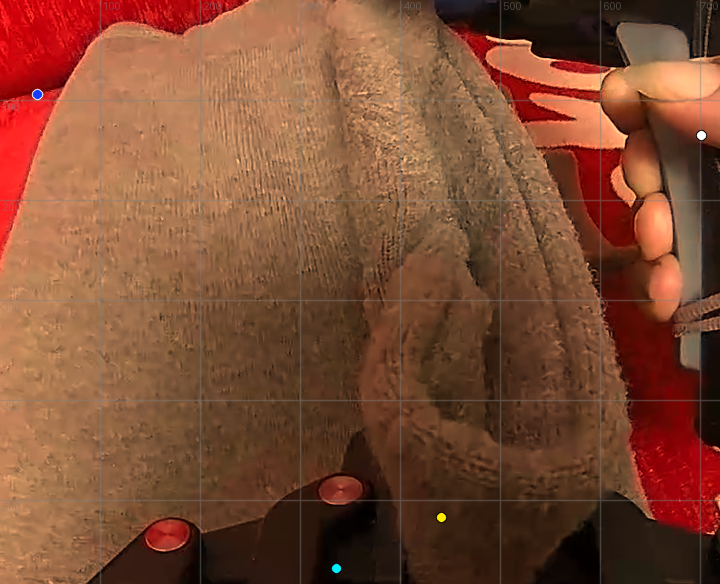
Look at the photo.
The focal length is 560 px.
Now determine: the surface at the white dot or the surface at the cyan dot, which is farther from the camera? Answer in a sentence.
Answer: Of the surface at the white dot and the surface at the cyan dot, the one farther from the camera is the surface at the white dot.
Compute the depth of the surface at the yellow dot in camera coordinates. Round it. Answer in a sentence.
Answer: The camera sees the surface at the yellow dot at a depth of 7 cm.
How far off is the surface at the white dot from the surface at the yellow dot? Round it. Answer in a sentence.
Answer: The distance separating the surface at the yellow dot and the surface at the white dot is roughly 9 cm.
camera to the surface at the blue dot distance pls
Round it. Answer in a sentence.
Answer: From the viewpoint of this photo, the surface at the blue dot is 35 cm away.
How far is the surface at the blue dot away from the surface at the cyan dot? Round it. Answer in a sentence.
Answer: Measured point to point, the surface at the blue dot and the surface at the cyan dot are 41 cm apart.
